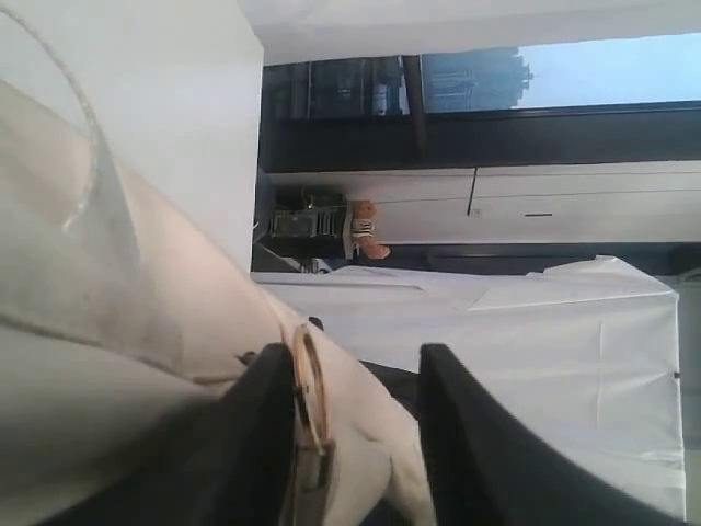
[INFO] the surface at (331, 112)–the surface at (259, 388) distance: 203.9 centimeters.
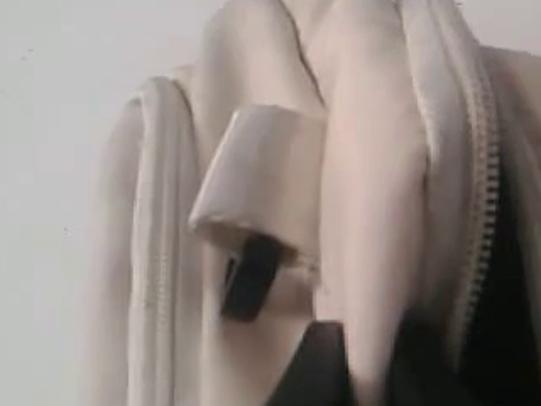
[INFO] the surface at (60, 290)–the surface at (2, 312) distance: 2.8 centimeters.
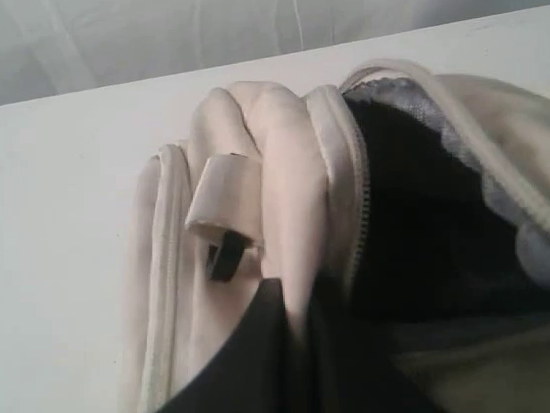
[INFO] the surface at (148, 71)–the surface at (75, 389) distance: 49.9 centimeters.
